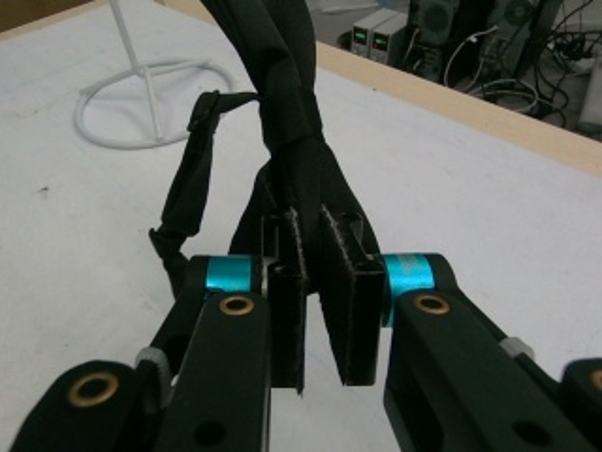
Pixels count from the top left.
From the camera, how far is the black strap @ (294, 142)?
10.6 centimeters

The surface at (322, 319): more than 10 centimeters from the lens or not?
yes

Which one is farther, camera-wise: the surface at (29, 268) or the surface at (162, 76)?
the surface at (162, 76)

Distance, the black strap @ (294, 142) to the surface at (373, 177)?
16.6 centimeters

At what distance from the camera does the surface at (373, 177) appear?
26.5 centimeters

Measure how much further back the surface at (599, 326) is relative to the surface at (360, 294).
11.1 centimeters

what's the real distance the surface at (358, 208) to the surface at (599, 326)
15.4 centimeters

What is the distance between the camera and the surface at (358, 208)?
10.8 centimeters

